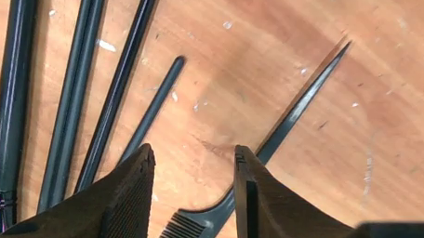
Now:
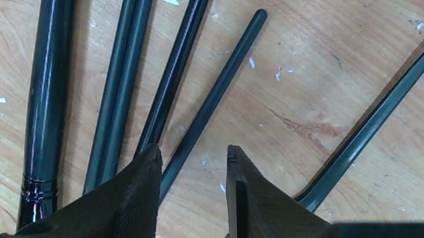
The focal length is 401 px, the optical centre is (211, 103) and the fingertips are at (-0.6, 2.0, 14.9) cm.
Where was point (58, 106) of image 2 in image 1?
[18, 128]
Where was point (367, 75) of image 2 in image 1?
[265, 108]
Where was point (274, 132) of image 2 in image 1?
[195, 152]
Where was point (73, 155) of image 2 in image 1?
[31, 169]
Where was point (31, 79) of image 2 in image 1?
out of view
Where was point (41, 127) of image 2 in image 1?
[3, 145]
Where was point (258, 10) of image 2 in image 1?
[178, 57]
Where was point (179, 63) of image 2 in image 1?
[117, 96]
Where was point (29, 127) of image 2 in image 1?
out of view
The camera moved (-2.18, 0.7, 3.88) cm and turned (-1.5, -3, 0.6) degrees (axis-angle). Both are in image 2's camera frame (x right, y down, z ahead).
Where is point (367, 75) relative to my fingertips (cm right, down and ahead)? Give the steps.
Match in image 1: (265, 108)
Lens distortion: small
Corrected for the turn = (265, 108) rotated by (1.5, 3, -0.6) degrees = (287, 97)
Disparity in x = 287 − 367 = -80 px
Pixels from centre = 287 − 211 = 76 px
Depth = (focal length × move right − pixels from centre × move ahead) / disparity = (401 × (-2.18) − 76 × 3.88) / (-80) = (-874.18 − 294.88) / (-80) = -1169.06 / (-80) = 14.6 cm
Right of the camera = (x − centre x) × depth / focal length = (367 − 211) × 14.6 / 401 = 5.7 cm
Down from the camera = (y − centre y) × depth / focal length = (75 − 103) × 14.6 / 401 = -1.0 cm
From the fingertips = (right, down, depth) − fingertips = (5.7, -1.0, 14.6) − (-0.6, 2.0, 14.9) = (6.3, -3.0, -0.3) cm
Between the fingers? no
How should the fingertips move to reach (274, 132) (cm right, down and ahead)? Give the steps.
Match in image 1: (195, 152)
Lens distortion: small
Corrected for the turn = (195, 152) rotated by (1.5, 3, -0.6) degrees = (216, 141)
Disparity in x = 216 − 274 = -58 px
Pixels from centre = 216 − 211 = 5 px
Depth = (focal length × move right − pixels from centre × move ahead) / disparity = (401 × (-2.18) − 5 × 3.88) / (-58) = (-874.18 − 19.4) / (-58) = -893.58 / (-58) = 15.4 cm
Right of the camera = (x − centre x) × depth / focal length = (274 − 211) × 15.4 / 401 = 2.4 cm
Down from the camera = (y − centre y) × depth / focal length = (132 − 103) × 15.4 / 401 = 1.1 cm
From the fingertips = (right, down, depth) − fingertips = (2.4, 1.1, 15.4) − (-0.6, 2.0, 14.9) = (3.0, -0.9, 0.5) cm
Between the fingers? maybe
